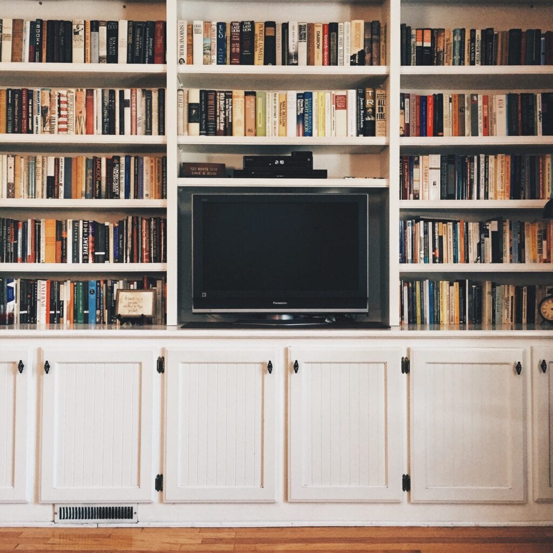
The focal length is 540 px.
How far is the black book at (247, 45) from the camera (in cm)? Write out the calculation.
Opposite edges: (247, 21), (247, 65)
Actual size ≈ 20.5 cm
Apparent size = 65 - 21 = 44 px
Distance = focal length · actual size / apparent size = 540 · 20.5 / 44 = 251.6 cm
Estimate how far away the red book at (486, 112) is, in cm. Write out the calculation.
Opposite edges: (486, 94), (485, 136)
Actual size ≈ 19.7 cm
Apparent size = √((486 - 485)² + (136 - 94)²) = 42 px
Distance = focal length · actual size / apparent size = 540 · 19.7 / 42 = 253.3 cm
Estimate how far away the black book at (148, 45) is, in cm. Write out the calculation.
Opposite edges: (149, 21), (148, 63)
Actual size ≈ 19.8 cm
Apparent size = √((149 - 148)² + (63 - 21)²) = 42 px
Distance = focal length · actual size / apparent size = 540 · 19.8 / 42 = 254.6 cm
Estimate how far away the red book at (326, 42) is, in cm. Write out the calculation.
Opposite edges: (326, 23), (325, 65)
Actual size ≈ 19.6 cm
Apparent size = √((326 - 325)² + (65 - 23)²) = 42 px
Distance = focal length · actual size / apparent size = 540 · 19.6 / 42 = 252.0 cm
